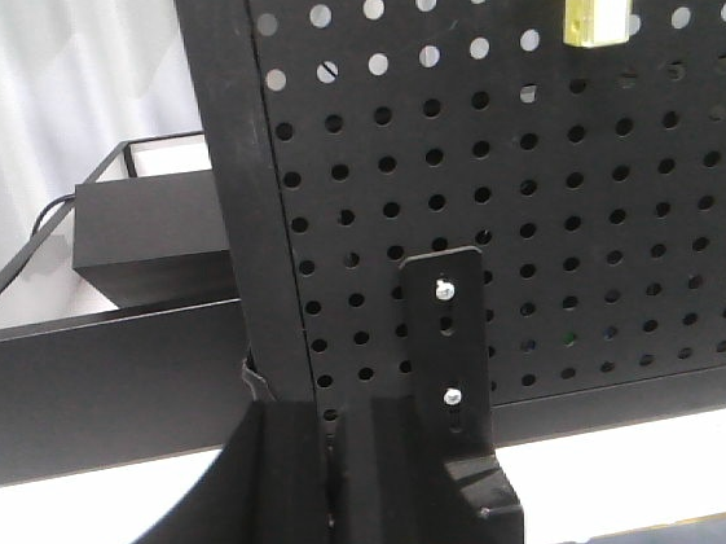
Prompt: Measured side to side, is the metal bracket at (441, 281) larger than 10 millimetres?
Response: Yes

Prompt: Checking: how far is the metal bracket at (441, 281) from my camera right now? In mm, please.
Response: It's about 229 millimetres away.

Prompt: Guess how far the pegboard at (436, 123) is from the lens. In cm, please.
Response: 20.8 centimetres from the camera.

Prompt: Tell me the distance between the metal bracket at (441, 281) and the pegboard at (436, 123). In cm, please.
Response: Somewhere around 5.6 centimetres.

